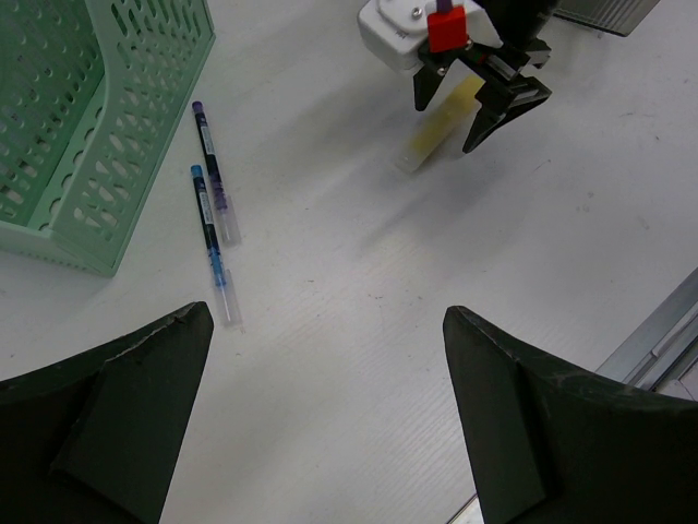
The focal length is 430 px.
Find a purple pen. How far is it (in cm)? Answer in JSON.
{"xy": [221, 201], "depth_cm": 35.9}
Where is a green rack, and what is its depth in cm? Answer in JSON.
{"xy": [83, 155], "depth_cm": 27.4}
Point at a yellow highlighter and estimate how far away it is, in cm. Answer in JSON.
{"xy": [459, 104], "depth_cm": 39.4}
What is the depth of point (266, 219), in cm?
36.3
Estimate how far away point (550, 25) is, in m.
0.445
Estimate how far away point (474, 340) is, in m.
0.115
